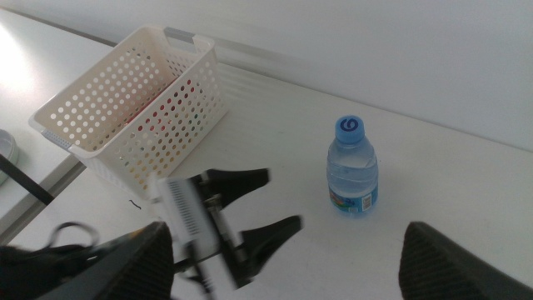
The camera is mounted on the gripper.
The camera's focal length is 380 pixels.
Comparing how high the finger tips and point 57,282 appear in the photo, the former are higher.
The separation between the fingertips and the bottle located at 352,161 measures 32.8 centimeters.
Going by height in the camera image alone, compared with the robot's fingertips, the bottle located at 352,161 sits higher.
